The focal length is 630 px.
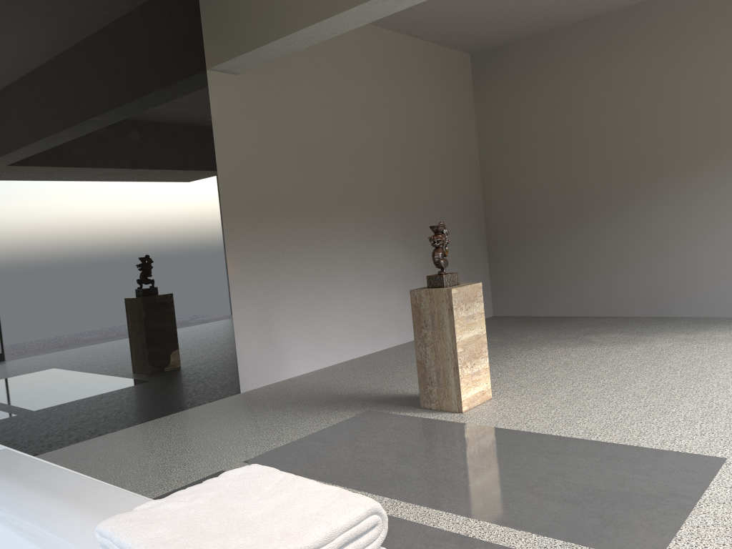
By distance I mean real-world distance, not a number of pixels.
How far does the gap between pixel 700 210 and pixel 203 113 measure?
4469 mm

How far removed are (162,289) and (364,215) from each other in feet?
6.97

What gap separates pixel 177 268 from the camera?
422 centimetres

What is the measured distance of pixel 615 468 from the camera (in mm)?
2541

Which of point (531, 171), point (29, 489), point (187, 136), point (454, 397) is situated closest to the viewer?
point (29, 489)

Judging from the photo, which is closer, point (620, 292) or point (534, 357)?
point (534, 357)

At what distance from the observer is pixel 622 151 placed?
6226 millimetres

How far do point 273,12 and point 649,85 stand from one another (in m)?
3.85

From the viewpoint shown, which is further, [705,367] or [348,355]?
[348,355]

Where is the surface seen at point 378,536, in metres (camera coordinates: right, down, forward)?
(0.02, 0.39, 0.92)

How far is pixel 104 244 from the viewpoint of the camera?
385cm

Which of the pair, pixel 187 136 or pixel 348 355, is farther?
pixel 348 355

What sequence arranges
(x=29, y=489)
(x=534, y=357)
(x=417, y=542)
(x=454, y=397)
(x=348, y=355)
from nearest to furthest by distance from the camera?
(x=29, y=489) < (x=417, y=542) < (x=454, y=397) < (x=534, y=357) < (x=348, y=355)

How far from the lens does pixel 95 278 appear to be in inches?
149

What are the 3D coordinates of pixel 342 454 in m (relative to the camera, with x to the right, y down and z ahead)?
(-0.11, 0.89, 3.03)

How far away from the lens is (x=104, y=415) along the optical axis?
150 inches

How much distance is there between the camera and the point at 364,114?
5750 mm

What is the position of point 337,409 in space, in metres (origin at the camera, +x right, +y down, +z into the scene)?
(-0.17, 0.86, 3.85)

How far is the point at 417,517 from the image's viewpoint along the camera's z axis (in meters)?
2.27

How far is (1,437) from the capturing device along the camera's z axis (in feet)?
11.1

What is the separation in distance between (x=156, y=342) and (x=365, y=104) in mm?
2925

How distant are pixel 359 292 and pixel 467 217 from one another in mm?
1989

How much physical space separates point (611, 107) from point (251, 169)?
3.71 meters
